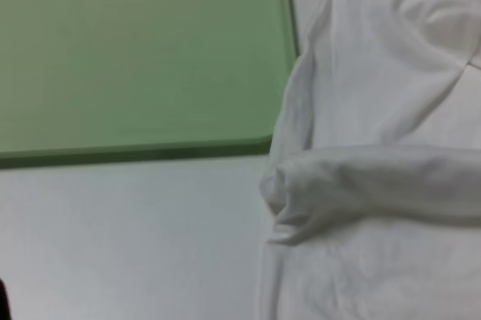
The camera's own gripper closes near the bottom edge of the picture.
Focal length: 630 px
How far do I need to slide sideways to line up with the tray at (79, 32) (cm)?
11.9 to the left
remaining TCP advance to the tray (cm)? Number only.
33.9
